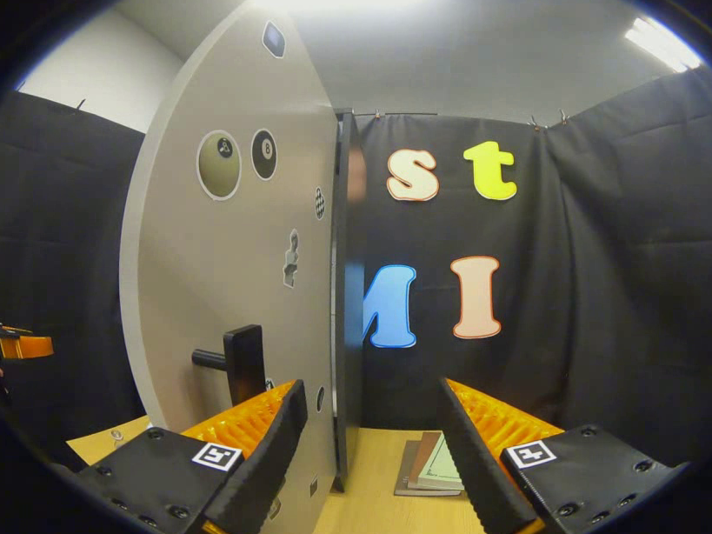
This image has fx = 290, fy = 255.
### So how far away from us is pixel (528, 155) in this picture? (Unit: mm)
893 mm.

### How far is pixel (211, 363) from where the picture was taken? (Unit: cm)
12.9 cm.

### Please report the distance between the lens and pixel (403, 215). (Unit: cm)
92.3 cm.

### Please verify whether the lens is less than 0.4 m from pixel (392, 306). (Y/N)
N.

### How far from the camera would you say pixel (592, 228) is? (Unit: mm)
643 mm.

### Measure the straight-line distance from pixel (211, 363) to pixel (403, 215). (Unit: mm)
869 mm.

